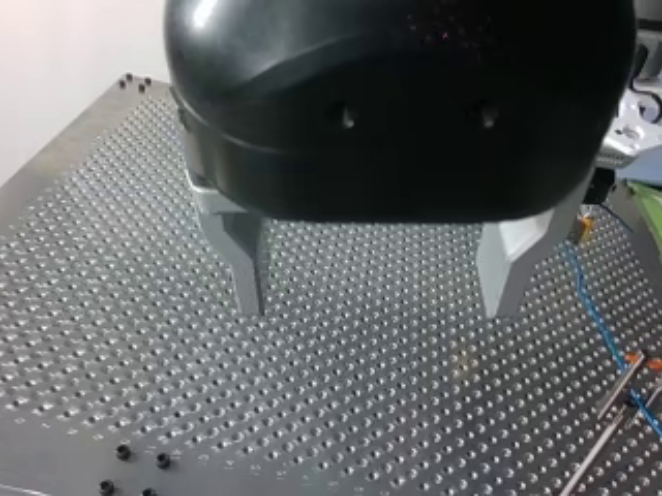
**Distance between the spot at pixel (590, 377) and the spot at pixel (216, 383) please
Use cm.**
37

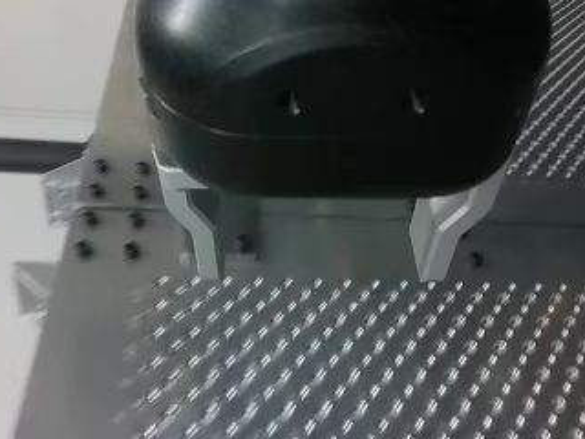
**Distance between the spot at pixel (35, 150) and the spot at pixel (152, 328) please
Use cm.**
24

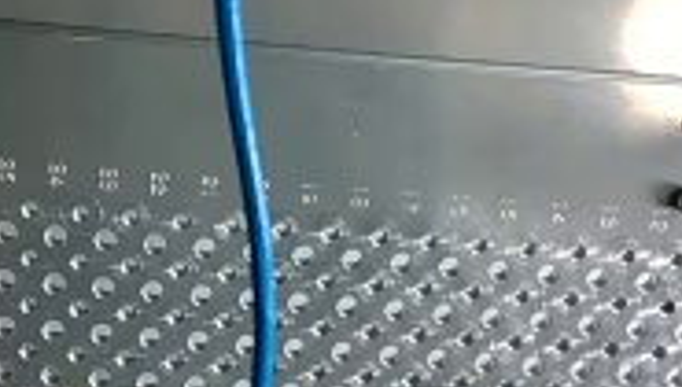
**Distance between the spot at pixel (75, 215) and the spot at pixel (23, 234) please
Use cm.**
2

